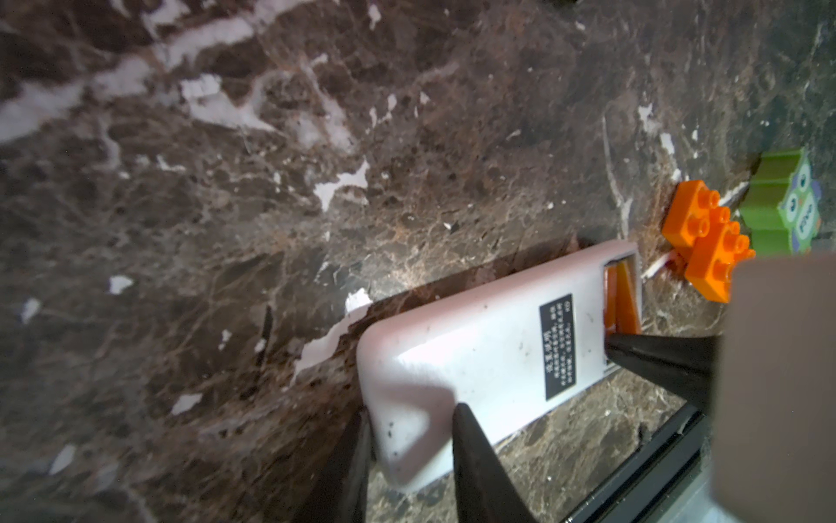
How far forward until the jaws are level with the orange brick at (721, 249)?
76mm
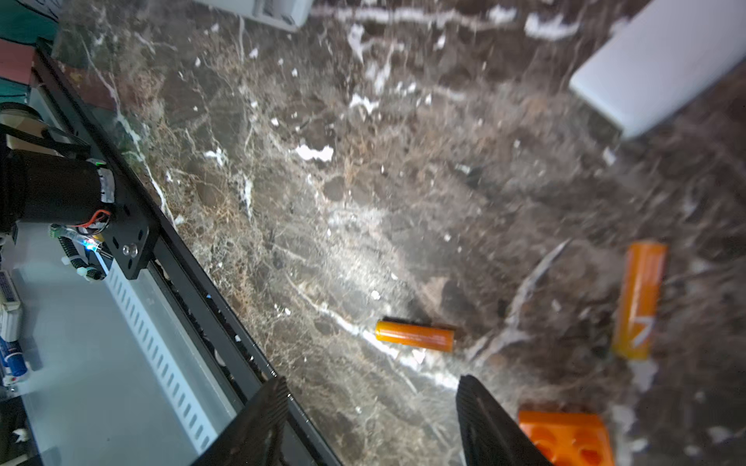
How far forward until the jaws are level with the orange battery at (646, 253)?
23mm
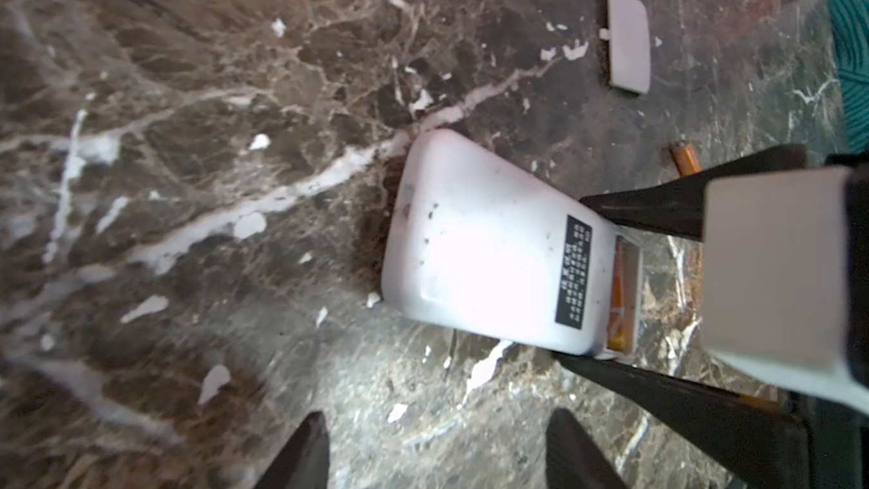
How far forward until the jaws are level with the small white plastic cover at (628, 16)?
179mm
